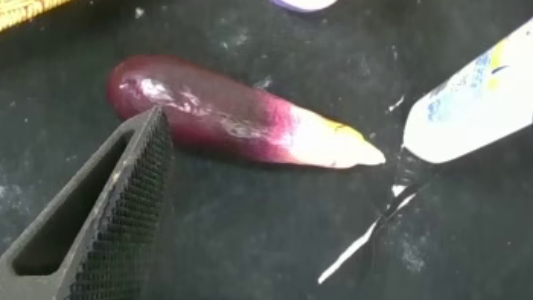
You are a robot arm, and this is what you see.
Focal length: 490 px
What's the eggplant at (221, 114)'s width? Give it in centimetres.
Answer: About 4.0 centimetres.
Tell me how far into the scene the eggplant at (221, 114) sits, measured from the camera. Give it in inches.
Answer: About 10.5 inches.
